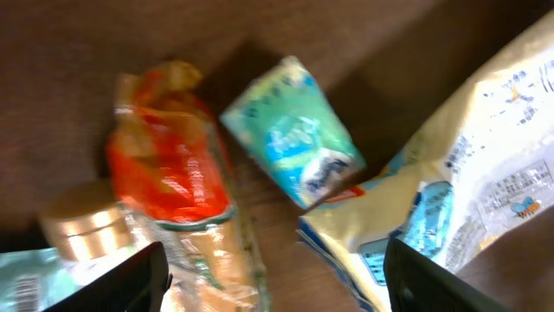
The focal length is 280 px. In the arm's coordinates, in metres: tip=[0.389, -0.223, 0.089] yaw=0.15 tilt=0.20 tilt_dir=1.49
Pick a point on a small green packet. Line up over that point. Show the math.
Small green packet: pixel (290, 142)
Going straight down, the gripper lands at: (271, 183)
Offset right in the picture: about 0.010 m
Offset up in the picture: about 0.026 m
Picture right, in the arm's axes = (cos(yaw), sin(yaw)) = (cos(0.15), sin(0.15)) = (0.989, 0.149)
Picture up, in the arm's axes = (-sin(yaw), cos(yaw)) = (-0.149, 0.989)
Move = offset right * picture right + offset up * picture up = 0.010 * (0.989, 0.149) + 0.026 * (-0.149, 0.989) = (0.006, 0.027) m
Goal = tip + move = (0.389, -0.223) + (0.006, 0.027) = (0.395, -0.196) m
Length of the move = sqrt(0.006^2 + 0.027^2) = 0.028 m
Lined up already (within 0.02 m)? 0.028 >= 0.02, so no
